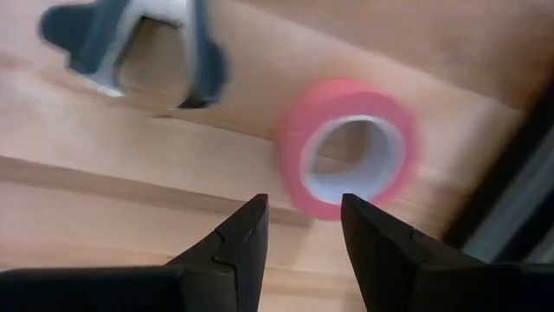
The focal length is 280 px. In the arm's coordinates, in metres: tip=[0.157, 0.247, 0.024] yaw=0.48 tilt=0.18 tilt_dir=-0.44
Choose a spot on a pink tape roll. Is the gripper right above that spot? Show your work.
Pink tape roll: at (351, 160)
Where the gripper would land: (305, 189)
Offset right in the picture ≈ 0.025 m
Offset up in the picture ≈ 0.003 m
Picture right, in the arm's axes = (cos(yaw), sin(yaw)) = (cos(0.48), sin(0.48)) = (0.887, 0.462)
Picture up, in the arm's axes = (-sin(yaw), cos(yaw)) = (-0.462, 0.887)
Move = offset right * picture right + offset up * picture up = 0.025 * (0.887, 0.462) + 0.003 * (-0.462, 0.887) = (0.021, 0.014) m
Target = tip + move = (0.157, 0.247) + (0.021, 0.014) = (0.178, 0.261) m
Distance to move = sqrt(0.021^2 + 0.014^2) = 0.025 m
Lined up (within 0.02 m)? 0.025 >= 0.02, so no
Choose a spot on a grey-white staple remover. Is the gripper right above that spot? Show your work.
Grey-white staple remover: at (204, 62)
Where the gripper would land: (305, 189)
Offset right in the picture ≈ -0.035 m
Offset up in the picture ≈ 0.051 m
Picture right, in the arm's axes = (cos(yaw), sin(yaw)) = (cos(0.48), sin(0.48)) = (0.887, 0.462)
Picture up, in the arm's axes = (-sin(yaw), cos(yaw)) = (-0.462, 0.887)
Move = offset right * picture right + offset up * picture up = -0.035 * (0.887, 0.462) + 0.051 * (-0.462, 0.887) = (-0.055, 0.029) m
Target = tip + move = (0.157, 0.247) + (-0.055, 0.029) = (0.102, 0.276) m
Distance to move = sqrt((-0.055)^2 + 0.029^2) = 0.062 m
Lined up (within 0.02 m)? 0.062 >= 0.02, so no
